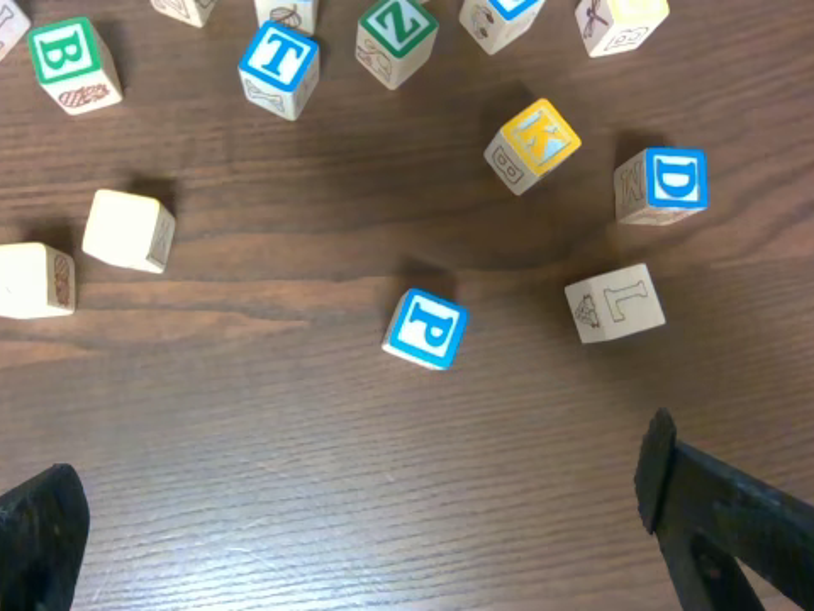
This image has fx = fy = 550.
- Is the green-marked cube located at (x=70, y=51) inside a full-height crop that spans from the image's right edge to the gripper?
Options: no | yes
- no
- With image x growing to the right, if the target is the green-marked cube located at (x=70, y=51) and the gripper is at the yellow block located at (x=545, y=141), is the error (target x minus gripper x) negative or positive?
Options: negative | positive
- negative
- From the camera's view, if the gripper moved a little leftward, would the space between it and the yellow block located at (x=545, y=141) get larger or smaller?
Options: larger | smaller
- larger
